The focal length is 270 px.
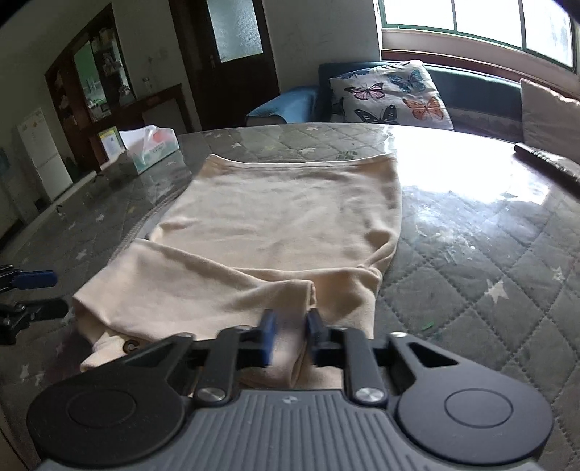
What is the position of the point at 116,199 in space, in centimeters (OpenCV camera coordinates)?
(-31.6, -9.5, 41.3)

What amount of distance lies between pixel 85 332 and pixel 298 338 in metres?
0.195

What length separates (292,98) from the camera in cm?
131.8

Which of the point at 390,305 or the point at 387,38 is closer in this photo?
the point at 390,305

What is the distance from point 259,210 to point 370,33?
1782 mm

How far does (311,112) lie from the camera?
4.640 feet

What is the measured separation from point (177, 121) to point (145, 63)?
2.434 feet

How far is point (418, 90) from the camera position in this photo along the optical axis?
1.149 meters

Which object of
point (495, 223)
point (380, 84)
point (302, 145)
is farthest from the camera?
point (380, 84)

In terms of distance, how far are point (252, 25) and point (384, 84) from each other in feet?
4.601

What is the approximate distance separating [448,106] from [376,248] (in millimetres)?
1656

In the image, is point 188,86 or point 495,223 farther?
point 188,86

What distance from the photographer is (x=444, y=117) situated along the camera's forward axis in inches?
45.13

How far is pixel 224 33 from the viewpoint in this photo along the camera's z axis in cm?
179.8

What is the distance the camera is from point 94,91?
9.488 feet

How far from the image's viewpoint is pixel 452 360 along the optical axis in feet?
0.215

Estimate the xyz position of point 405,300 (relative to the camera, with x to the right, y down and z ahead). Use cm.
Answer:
(8.3, 3.6, 17.8)

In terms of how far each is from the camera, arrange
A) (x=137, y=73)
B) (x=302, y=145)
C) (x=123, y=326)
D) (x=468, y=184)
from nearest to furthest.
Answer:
(x=123, y=326)
(x=468, y=184)
(x=302, y=145)
(x=137, y=73)

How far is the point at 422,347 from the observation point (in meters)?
0.077

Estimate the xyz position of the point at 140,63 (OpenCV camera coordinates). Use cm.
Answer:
(-147.2, -184.7, 187.4)

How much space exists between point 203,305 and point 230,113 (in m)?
2.488

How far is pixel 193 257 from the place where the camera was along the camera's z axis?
225mm
